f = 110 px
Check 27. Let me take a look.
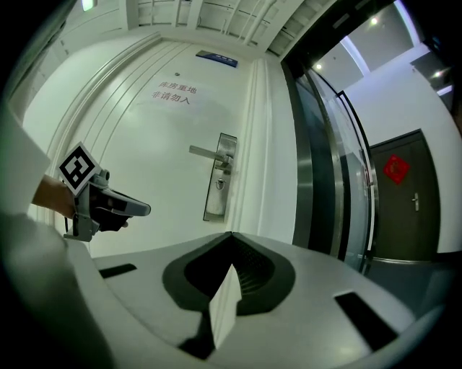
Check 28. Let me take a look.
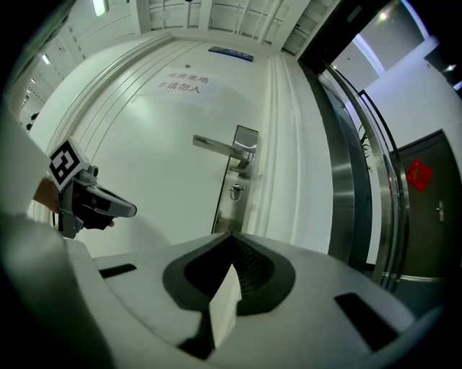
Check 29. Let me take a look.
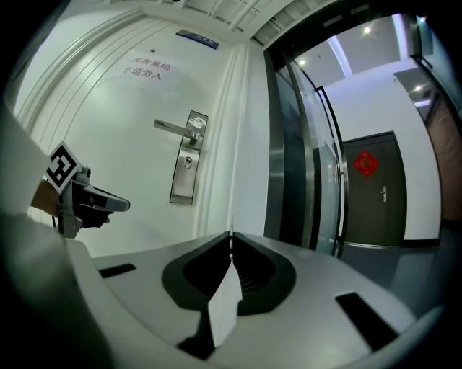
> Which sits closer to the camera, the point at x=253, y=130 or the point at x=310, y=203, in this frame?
the point at x=310, y=203
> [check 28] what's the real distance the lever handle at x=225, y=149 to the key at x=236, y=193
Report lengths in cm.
10.5 cm
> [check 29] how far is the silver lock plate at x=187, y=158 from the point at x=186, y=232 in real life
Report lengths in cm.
23.7 cm
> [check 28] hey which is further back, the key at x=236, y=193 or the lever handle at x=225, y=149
the key
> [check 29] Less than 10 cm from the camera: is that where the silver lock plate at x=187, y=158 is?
no
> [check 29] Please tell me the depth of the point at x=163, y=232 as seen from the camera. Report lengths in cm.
28.2 cm
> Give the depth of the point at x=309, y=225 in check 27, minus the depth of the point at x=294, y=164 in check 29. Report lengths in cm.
-9.7 cm
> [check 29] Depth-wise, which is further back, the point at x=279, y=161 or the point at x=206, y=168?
the point at x=279, y=161
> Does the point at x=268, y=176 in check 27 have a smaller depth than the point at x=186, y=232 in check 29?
no
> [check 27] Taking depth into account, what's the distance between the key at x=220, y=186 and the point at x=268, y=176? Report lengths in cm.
18.1 cm
